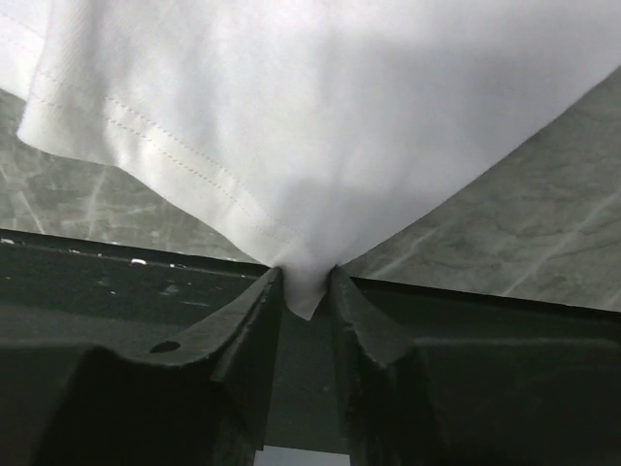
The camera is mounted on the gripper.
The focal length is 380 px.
What's the range from the camera to the surface at (118, 140) in centimetres? Round it. Say it as you would aloud.
twelve centimetres
What's the distance to the surface at (437, 102) from the camera position in centimetres? Round it. Say it as you would aloud.
eleven centimetres
How much farther away does the surface at (91, 329) sit than the surface at (214, 32) in centimetres? Round it. Say it as you would aloud.
six centimetres
